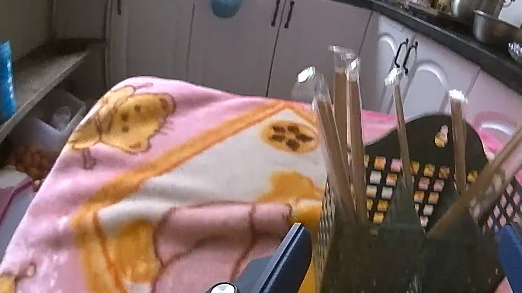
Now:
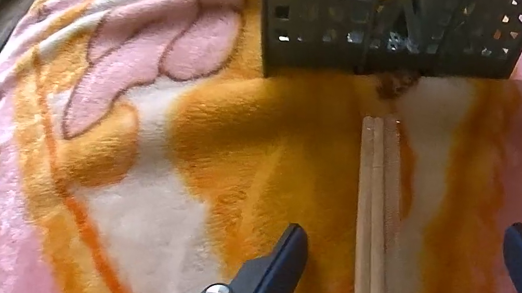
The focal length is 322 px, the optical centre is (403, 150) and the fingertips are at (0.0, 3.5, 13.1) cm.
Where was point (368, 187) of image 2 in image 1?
out of view
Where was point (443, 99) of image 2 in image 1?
out of view
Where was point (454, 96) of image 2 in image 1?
out of view
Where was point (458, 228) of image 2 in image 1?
out of view
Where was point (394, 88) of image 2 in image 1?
out of view
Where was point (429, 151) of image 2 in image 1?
out of view
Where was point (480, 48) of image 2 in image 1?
[469, 288]
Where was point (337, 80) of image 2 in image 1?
out of view
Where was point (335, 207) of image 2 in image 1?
out of view
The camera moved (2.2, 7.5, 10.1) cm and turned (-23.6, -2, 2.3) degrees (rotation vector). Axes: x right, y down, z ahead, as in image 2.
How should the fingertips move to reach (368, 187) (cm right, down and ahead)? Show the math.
In image 1: out of view, so can't triangulate
Depth by eye: about 14.4 cm
Right of the camera = (x - centre x) * depth / focal length = (368 - 403) * 14.4 / 322 = -1.6 cm
Down from the camera = (y - centre y) * depth / focal length = (187 - 150) * 14.4 / 322 = 1.7 cm
Offset = (right, down, depth) - fingertips = (-1.6, 1.7, 14.4) - (0.0, 3.5, 13.1) = (-1.6, -1.8, 1.3) cm
Between the fingers? no
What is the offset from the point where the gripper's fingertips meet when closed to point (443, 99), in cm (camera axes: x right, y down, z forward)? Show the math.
In image 1: out of view, so can't triangulate
Depth by eye: about 18.7 cm
Right of the camera = (x - centre x) * depth / focal length = (443 - 403) * 18.7 / 322 = 2.3 cm
Down from the camera = (y - centre y) * depth / focal length = (99 - 150) * 18.7 / 322 = -3.0 cm
Offset = (right, down, depth) - fingertips = (2.3, -3.0, 18.7) - (0.0, 3.5, 13.1) = (2.3, -6.5, 5.6) cm
Between the fingers? no
